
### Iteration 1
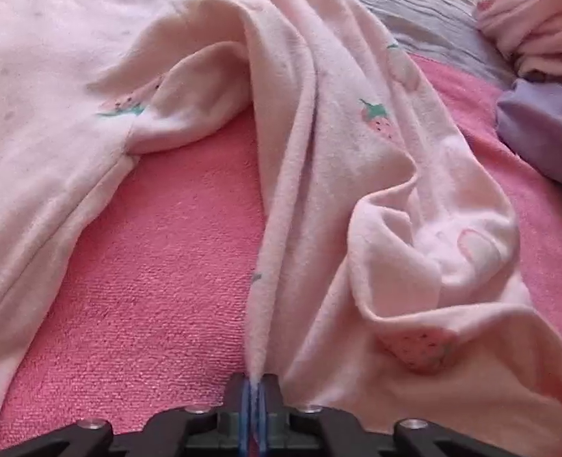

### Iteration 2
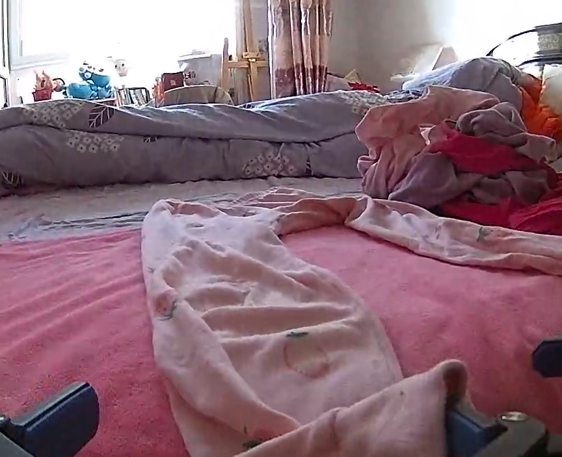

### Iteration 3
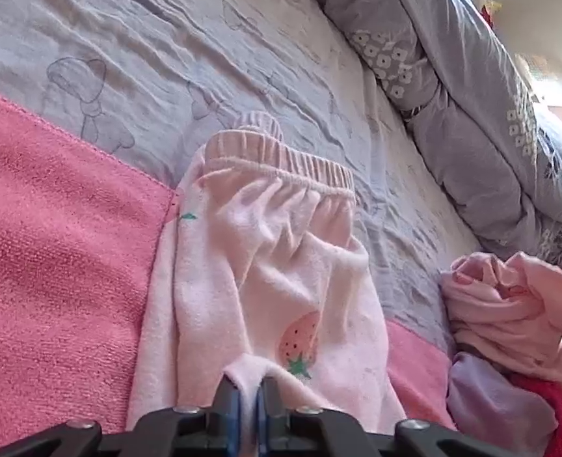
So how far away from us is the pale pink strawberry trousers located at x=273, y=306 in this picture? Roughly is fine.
21 centimeters or so.
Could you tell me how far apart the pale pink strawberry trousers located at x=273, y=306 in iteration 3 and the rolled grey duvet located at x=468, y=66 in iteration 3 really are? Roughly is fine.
It's about 71 centimeters.
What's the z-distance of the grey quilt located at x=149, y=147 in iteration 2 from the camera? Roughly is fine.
Its depth is about 117 centimeters.
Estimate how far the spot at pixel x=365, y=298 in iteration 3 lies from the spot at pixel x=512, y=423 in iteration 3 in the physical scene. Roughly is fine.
About 31 centimeters apart.
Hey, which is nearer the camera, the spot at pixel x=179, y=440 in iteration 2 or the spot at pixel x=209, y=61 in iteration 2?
The spot at pixel x=179, y=440 in iteration 2, I think.
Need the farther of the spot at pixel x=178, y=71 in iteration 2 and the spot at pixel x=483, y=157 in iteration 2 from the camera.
That's the spot at pixel x=178, y=71 in iteration 2.
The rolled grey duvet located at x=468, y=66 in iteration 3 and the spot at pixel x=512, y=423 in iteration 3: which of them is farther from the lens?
The rolled grey duvet located at x=468, y=66 in iteration 3 is the farther one.
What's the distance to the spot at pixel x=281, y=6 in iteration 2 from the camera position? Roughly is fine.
Roughly 254 centimeters from the viewpoint.
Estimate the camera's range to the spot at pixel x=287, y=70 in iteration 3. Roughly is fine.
Roughly 43 centimeters.
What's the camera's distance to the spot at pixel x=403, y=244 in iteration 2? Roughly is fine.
I'd estimate 53 centimeters.
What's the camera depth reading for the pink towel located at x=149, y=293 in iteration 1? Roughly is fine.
15 centimeters.
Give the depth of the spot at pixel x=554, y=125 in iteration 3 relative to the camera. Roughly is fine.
It's about 112 centimeters away.
